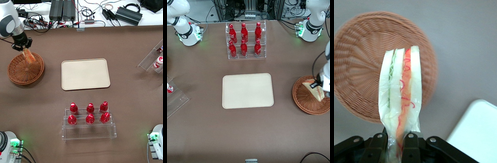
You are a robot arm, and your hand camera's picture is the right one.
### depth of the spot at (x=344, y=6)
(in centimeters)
35.7 cm.

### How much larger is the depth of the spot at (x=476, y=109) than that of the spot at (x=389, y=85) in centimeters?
26.5 cm.

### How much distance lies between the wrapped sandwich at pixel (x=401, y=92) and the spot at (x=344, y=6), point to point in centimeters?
35.9 cm.

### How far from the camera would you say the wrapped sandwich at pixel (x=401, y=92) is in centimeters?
13.8 cm.

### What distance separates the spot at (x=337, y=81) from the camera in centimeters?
35.8 cm.

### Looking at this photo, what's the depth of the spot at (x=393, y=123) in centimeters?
12.6 cm.

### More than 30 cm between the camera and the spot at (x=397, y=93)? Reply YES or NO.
NO.

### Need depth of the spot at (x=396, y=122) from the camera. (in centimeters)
12.7 cm.

